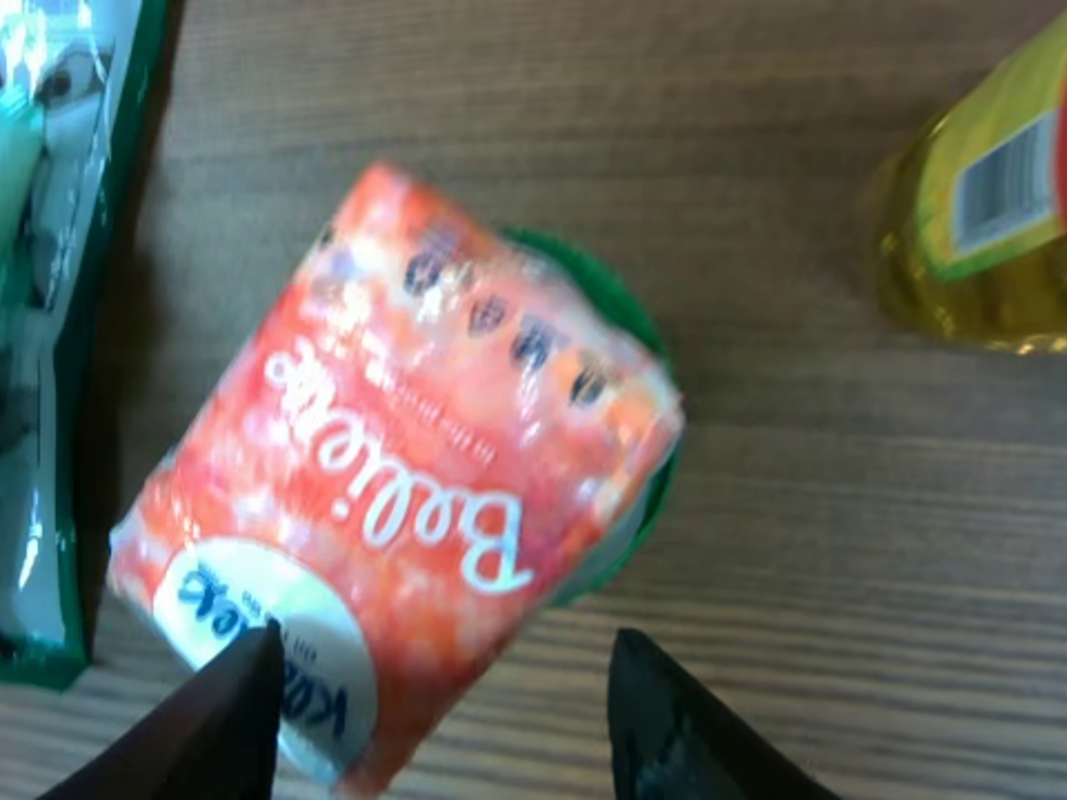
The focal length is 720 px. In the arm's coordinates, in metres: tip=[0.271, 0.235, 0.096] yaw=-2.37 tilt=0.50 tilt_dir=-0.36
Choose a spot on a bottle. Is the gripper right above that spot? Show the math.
Bottle: at (1021, 210)
Spot straight below the gripper: (442, 663)
Gap right in the image ≈ 0.085 m
Gap up in the image ≈ 0.066 m
Image right, in the arm's axes = (cos(yaw), sin(yaw)) = (cos(-2.37), sin(-2.37)) = (-0.717, -0.697)
Image up, in the arm's axes = (-sin(yaw), cos(yaw)) = (0.697, -0.717)
Move = gap right × image right + gap up × image up = 0.085 × (-0.717, -0.697) + 0.066 × (0.697, -0.717) = (-0.015, -0.107) m
New position = tip + move = (0.271, 0.235) + (-0.015, -0.107) = (0.256, 0.128) m
Length of the move = √((-0.015)² + (-0.107)²) = 0.108 m
Lined up (within 0.02 m)? 0.108 ≥ 0.02, so no
